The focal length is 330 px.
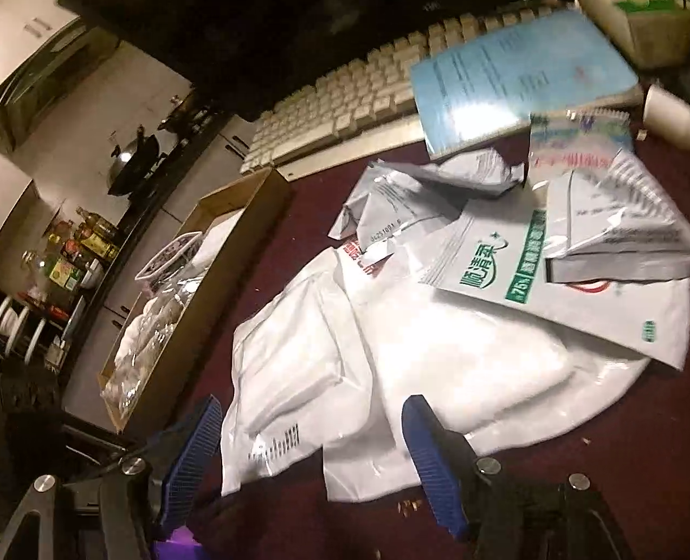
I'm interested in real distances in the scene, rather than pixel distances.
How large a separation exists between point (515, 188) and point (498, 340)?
0.084 m

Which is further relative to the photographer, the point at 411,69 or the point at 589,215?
the point at 411,69

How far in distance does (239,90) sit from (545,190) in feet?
1.471

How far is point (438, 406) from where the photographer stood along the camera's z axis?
0.379 feet

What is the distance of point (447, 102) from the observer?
0.218 metres

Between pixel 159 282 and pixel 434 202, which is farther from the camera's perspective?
pixel 159 282

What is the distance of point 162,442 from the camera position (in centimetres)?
7.8

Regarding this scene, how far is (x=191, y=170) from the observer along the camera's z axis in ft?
3.479

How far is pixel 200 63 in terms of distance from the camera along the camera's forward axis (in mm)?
379

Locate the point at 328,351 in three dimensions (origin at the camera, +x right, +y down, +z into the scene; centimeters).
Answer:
(-0.8, 3.4, 15.8)

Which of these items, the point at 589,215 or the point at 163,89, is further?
the point at 163,89

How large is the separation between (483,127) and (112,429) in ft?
4.023

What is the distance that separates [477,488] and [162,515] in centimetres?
7.6

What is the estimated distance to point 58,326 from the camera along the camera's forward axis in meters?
0.918

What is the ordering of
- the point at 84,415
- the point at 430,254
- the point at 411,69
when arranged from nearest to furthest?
the point at 430,254
the point at 411,69
the point at 84,415

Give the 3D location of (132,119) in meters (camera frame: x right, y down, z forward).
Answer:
(-1.019, -0.833, 1.277)

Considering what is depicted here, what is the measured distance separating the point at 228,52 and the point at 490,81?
13.64 inches

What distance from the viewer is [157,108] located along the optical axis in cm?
136.2

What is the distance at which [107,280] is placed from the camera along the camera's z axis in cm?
85.0

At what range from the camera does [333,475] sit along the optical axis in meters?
0.126

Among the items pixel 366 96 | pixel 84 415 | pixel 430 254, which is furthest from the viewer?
pixel 84 415

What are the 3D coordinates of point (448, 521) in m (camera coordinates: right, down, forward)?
(0.028, 0.058, 0.064)

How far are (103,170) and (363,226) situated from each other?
5.209 ft
